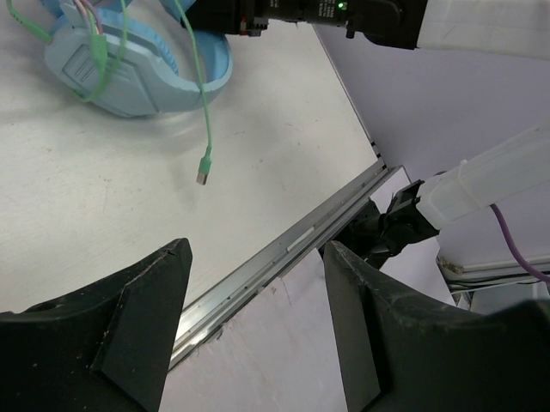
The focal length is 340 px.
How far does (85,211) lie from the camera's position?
0.32m

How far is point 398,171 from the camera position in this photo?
77.3 centimetres

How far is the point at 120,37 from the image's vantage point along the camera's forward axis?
0.961 feet

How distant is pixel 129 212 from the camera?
34.8 centimetres

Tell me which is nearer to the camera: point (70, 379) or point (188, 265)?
point (70, 379)

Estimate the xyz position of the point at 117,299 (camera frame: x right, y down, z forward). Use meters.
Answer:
(-0.038, 0.022, 0.083)

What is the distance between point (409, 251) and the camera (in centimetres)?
71.7

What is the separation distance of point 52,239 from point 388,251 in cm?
46.2

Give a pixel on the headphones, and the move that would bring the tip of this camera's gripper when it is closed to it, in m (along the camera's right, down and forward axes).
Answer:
[129, 73], offset (-0.123, -0.142, 0.159)

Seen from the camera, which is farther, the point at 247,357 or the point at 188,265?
the point at 247,357

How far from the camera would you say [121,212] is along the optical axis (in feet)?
1.12

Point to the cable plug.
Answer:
(203,176)

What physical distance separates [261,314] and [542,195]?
0.61 metres

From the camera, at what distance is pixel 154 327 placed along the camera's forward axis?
0.351 ft

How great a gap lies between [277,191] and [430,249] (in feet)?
1.57

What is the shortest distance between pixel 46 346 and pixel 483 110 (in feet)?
2.55

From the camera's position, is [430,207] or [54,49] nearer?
[54,49]

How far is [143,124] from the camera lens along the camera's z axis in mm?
385

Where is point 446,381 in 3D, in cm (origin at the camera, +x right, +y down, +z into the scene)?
(2.8, 2.8, 5.3)
